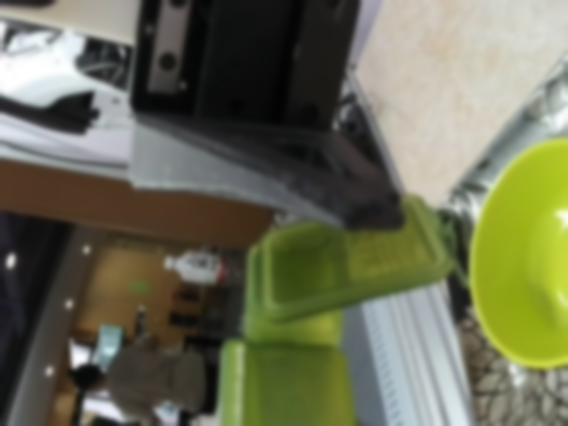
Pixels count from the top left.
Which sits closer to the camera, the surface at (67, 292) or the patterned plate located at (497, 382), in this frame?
The patterned plate located at (497, 382)
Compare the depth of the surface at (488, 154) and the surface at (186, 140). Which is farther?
The surface at (488, 154)
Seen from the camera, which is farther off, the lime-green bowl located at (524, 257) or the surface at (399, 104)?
The surface at (399, 104)
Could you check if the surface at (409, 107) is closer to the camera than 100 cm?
Yes
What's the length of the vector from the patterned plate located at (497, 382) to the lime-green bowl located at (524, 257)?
8.5 cm
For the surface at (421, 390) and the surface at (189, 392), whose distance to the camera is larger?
The surface at (189, 392)
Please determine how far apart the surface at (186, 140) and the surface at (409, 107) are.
43.3 cm
